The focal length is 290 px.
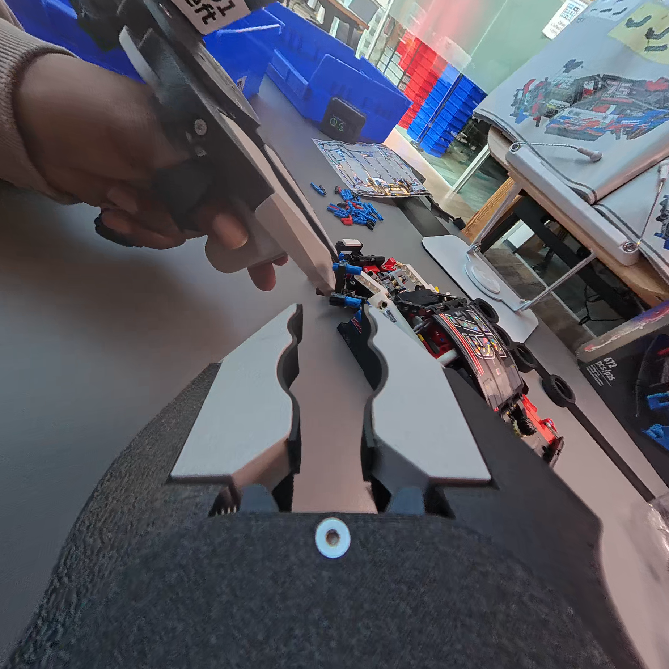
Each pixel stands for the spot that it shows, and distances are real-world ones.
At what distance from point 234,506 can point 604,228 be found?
1.474 ft

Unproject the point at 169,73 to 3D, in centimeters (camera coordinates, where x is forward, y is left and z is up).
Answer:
(11.7, 6.6, 10.5)

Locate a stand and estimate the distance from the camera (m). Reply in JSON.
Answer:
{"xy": [532, 176], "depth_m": 0.380}

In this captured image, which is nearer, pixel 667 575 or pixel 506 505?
pixel 506 505

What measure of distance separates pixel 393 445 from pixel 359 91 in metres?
0.716

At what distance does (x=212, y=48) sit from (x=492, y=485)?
39.7cm

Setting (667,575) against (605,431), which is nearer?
(667,575)

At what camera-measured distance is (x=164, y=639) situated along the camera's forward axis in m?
0.039

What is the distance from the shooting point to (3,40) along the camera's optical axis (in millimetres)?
127

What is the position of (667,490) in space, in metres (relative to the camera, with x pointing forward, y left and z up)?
(0.389, -0.442, -0.207)

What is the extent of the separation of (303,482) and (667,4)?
0.640 metres

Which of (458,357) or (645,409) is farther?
(645,409)

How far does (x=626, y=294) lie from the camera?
1317 millimetres

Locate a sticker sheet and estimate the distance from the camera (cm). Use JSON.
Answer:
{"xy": [371, 171], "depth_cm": 52.6}

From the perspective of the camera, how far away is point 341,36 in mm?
3099

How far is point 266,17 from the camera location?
0.457 metres

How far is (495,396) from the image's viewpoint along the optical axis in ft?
0.703

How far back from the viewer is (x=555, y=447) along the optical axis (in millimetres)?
231

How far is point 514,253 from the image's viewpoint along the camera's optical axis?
3.504 m
